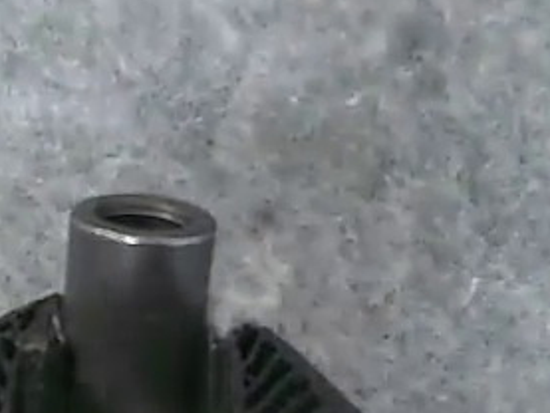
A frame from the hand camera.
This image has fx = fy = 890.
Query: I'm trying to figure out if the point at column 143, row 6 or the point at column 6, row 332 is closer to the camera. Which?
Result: The point at column 6, row 332.
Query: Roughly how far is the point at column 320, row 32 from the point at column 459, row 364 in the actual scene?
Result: 6.0 centimetres.
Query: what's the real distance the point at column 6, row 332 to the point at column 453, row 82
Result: 8.3 centimetres.
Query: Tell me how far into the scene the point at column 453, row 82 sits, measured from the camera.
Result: 15.3 centimetres.
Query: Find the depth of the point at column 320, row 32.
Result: 14.7 centimetres.
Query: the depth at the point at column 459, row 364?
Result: 15.5 centimetres.
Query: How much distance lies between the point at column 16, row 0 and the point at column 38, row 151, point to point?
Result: 2.4 centimetres.
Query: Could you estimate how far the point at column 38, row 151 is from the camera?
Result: 13.9 centimetres.
